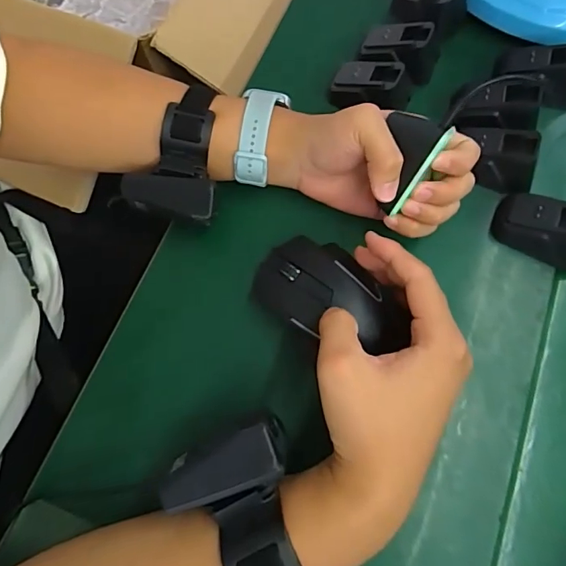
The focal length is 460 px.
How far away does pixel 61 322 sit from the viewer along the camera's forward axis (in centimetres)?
48.1

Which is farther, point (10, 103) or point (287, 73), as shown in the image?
point (287, 73)

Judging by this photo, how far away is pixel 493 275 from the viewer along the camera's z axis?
339mm

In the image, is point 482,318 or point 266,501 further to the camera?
point 482,318

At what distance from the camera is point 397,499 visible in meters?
0.25

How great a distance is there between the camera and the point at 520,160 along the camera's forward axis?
1.045ft

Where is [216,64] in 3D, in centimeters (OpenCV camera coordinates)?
(-6.4, -21.6, 42.1)

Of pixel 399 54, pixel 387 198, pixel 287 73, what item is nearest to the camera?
pixel 387 198

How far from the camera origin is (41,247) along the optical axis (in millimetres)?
487

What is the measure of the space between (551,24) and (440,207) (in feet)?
0.68

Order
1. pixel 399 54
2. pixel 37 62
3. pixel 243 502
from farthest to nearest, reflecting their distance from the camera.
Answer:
pixel 399 54
pixel 37 62
pixel 243 502

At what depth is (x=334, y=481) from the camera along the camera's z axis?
0.26 m

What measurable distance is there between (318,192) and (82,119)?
0.611 feet

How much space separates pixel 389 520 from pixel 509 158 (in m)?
0.25

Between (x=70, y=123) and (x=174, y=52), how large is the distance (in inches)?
5.31

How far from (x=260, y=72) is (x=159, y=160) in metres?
0.14

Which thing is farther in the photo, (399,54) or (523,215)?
(399,54)

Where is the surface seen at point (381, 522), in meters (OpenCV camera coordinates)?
(0.051, 0.118, 0.252)

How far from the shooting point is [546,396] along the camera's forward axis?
329 mm

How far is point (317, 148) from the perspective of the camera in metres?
0.31

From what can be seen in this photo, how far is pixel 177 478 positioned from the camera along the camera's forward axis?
10.54 inches

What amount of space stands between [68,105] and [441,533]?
39.0cm

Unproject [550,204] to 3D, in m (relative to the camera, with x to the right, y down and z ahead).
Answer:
(0.196, -0.060, 0.318)
